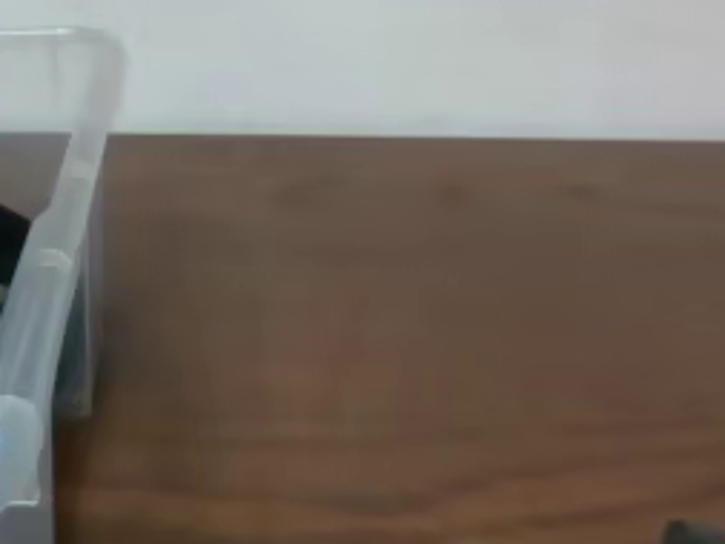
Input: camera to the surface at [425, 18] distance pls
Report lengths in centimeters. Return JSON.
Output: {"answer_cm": 58.6}
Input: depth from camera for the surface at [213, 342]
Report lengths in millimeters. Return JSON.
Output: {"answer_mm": 416}
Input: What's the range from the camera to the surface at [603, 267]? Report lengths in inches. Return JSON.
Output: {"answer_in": 19.4}
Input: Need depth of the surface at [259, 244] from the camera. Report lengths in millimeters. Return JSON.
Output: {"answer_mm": 492}
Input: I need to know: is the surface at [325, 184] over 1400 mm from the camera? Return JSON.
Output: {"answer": false}
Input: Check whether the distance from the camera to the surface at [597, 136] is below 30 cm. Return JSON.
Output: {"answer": false}
